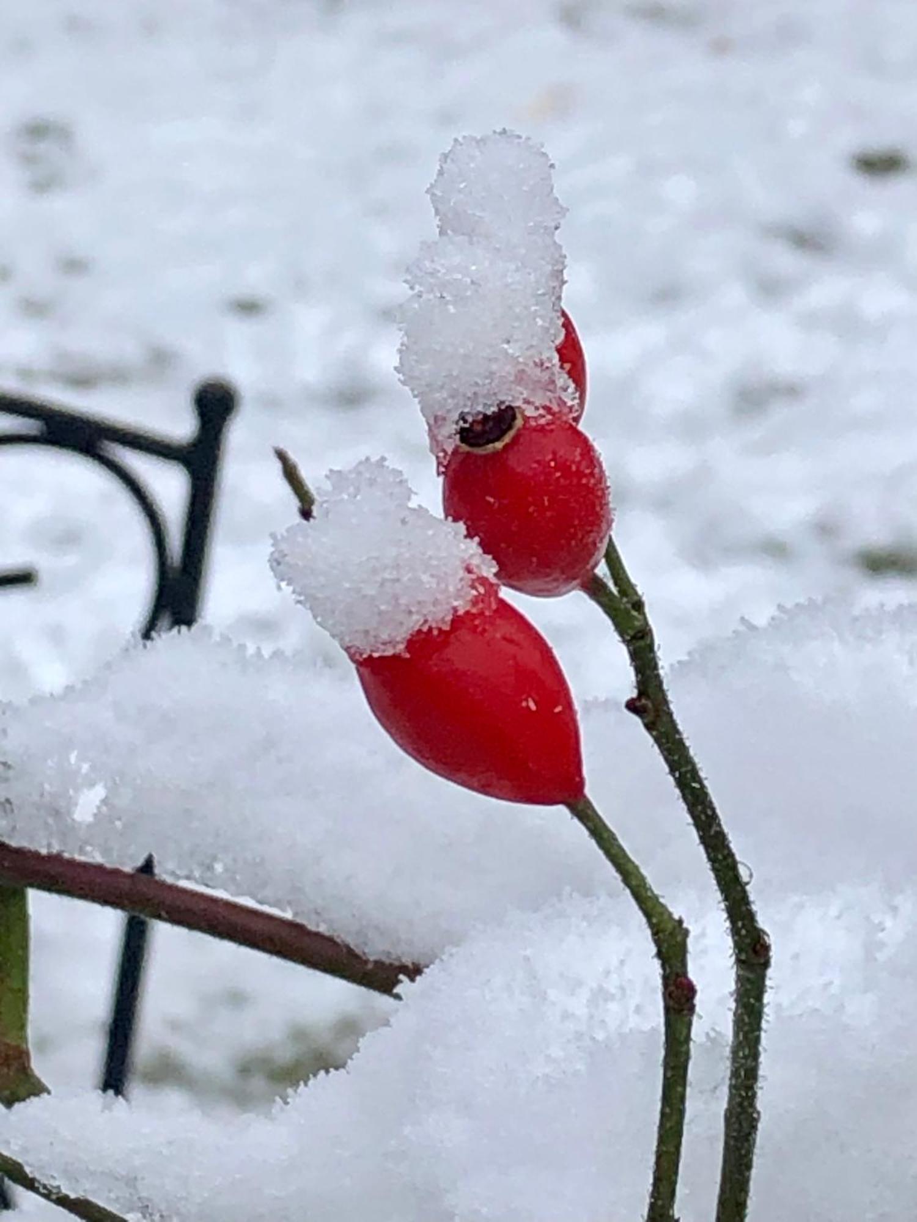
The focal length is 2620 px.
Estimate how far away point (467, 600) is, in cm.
19.6
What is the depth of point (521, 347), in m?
0.19
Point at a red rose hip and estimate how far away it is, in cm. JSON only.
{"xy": [482, 706], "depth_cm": 19.6}
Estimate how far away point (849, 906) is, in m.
0.26
